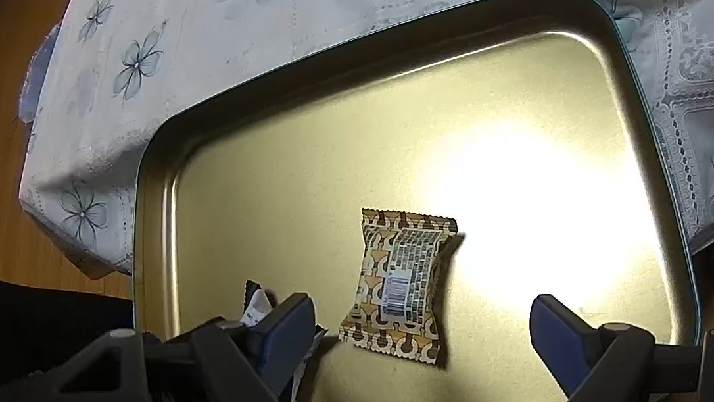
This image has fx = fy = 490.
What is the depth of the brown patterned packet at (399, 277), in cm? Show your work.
Actual size ≈ 6.9 cm
Endpoints: (387, 353), (410, 213)
Size in the image = √((410 − 387)² + (353 − 213)²) = 142 px
Depth = focal length × actual size / size in the image = 490 × 6.9 / 142 = 23.8 cm
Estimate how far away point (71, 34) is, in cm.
50.0
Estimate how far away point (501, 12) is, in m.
0.249
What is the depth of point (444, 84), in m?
0.268
